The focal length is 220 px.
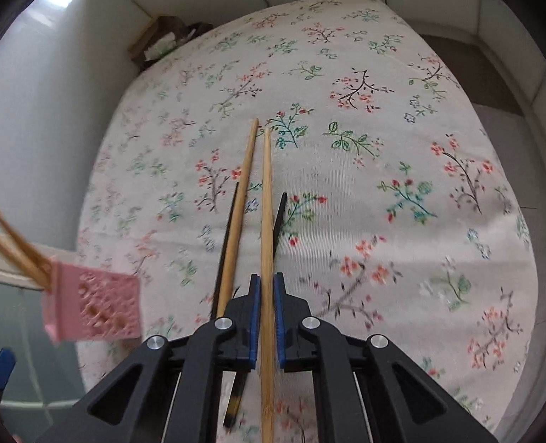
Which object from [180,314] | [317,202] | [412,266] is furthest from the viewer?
[180,314]

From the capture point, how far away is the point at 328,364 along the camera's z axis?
0.187 feet

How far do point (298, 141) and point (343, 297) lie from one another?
118 mm

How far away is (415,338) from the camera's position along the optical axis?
0.097m

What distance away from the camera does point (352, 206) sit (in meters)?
0.135

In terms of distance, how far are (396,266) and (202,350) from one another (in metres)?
0.112

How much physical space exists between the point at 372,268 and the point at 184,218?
16.0cm

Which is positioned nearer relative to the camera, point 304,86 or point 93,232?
point 304,86

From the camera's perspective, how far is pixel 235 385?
0.416ft

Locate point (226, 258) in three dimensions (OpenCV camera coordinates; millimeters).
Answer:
(-33, 27, 152)

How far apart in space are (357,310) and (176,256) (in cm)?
15.4

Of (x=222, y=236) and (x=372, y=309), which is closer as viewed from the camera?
(x=372, y=309)

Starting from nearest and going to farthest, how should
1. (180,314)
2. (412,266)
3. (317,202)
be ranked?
(412,266) → (317,202) → (180,314)

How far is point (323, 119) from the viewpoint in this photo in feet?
0.518

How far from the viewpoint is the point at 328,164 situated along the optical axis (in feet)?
0.487

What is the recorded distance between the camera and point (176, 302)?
17.0 centimetres

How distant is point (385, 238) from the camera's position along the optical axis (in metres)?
0.122

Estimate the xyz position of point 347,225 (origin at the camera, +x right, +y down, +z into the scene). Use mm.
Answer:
(48, 3, 134)

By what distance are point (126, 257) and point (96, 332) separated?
102 millimetres

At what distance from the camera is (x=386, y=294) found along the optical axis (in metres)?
0.112

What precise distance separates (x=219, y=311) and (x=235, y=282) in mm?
25

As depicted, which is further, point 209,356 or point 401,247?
point 401,247

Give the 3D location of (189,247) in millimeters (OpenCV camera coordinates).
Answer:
(-72, 22, 178)
